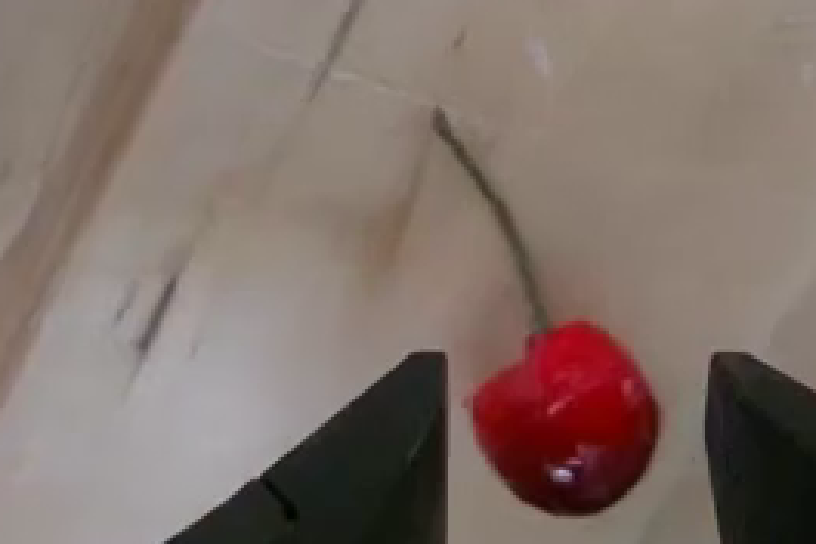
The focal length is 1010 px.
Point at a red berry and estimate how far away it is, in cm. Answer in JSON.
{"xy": [564, 412], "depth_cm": 11.6}
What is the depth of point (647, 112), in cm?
12.3
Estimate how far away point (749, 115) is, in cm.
12.5
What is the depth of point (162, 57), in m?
0.111
